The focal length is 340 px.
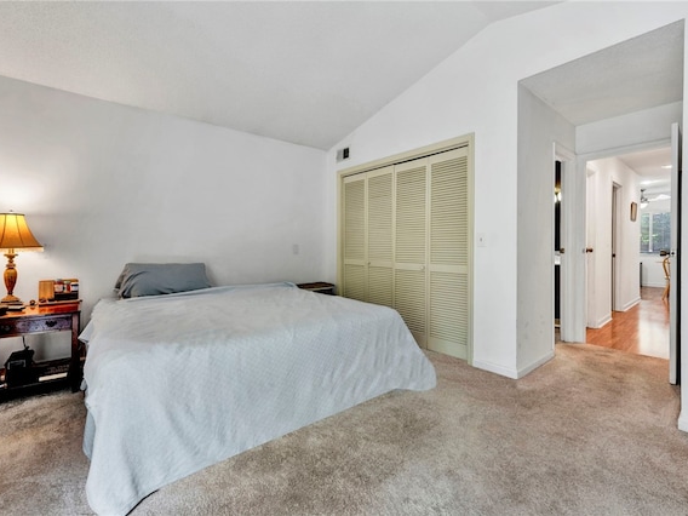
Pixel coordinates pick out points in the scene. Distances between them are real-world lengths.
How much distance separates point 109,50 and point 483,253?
3397mm

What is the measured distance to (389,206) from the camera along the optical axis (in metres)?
3.89

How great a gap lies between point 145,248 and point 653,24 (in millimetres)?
4218

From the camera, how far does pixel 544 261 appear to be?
3179mm

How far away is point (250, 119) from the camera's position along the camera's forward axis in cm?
370

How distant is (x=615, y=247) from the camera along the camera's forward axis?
17.6 ft

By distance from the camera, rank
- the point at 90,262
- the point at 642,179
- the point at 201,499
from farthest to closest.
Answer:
the point at 642,179, the point at 90,262, the point at 201,499

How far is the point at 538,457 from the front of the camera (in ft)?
5.70

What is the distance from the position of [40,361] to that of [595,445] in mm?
3984

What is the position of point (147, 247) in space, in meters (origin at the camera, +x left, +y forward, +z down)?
(1.95, 3.28, -0.10)

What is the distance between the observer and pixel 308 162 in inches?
178

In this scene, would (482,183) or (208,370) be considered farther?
(482,183)

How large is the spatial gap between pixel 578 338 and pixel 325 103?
3.78 meters

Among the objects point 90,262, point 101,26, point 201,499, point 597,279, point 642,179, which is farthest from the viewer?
point 642,179

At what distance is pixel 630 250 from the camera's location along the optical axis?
227 inches

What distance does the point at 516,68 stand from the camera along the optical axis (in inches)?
109

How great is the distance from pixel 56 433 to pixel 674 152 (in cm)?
443

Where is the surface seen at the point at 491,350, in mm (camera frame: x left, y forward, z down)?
(-1256, 2968, 795)

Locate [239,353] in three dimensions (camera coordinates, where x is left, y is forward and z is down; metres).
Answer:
(0.53, 1.68, 0.47)

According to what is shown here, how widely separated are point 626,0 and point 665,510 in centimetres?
282

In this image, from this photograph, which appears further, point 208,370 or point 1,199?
point 1,199

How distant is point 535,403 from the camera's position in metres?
2.34

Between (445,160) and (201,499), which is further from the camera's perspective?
(445,160)
